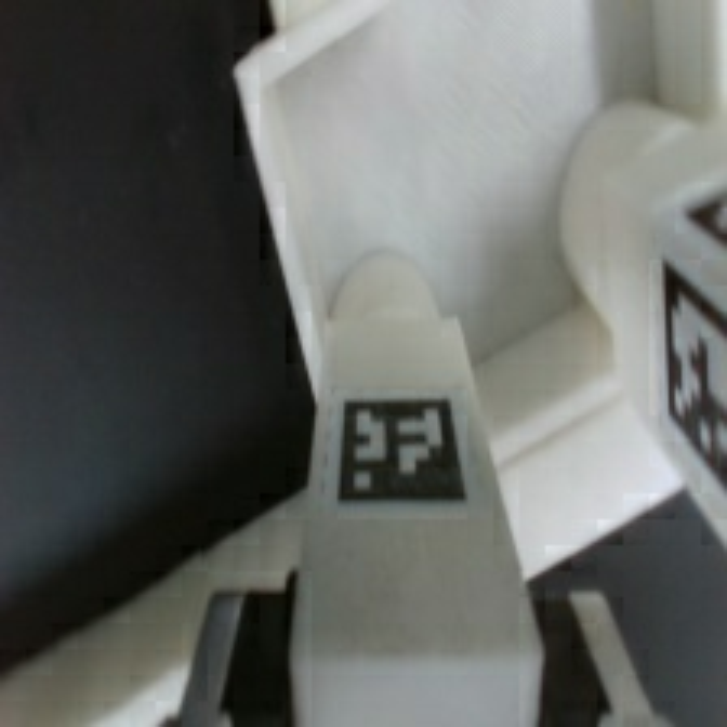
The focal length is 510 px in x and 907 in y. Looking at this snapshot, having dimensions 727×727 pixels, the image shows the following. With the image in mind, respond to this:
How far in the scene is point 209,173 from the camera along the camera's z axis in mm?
137

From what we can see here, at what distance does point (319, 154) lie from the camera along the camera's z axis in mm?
137

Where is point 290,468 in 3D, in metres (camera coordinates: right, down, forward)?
(-0.024, 0.019, 0.158)

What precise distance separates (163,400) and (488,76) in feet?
0.34

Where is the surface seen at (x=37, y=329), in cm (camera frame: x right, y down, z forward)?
(-9.2, -0.4, 14.3)

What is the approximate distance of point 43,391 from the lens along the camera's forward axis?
14.7cm

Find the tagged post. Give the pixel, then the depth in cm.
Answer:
(400,423), 8.4 cm

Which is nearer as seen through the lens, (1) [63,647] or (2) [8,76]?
(2) [8,76]

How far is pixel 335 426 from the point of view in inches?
3.30

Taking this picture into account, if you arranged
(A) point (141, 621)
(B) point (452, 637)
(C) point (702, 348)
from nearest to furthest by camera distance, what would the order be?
(B) point (452, 637) → (C) point (702, 348) → (A) point (141, 621)

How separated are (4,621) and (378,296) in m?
0.13

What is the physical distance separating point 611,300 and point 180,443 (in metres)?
0.12

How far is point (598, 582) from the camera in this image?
0.17 metres

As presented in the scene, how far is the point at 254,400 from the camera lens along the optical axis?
152 millimetres

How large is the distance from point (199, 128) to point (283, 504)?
0.220 feet

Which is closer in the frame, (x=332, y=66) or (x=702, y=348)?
(x=702, y=348)

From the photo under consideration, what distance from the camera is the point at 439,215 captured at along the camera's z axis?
14.3 cm

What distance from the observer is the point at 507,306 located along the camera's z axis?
150mm
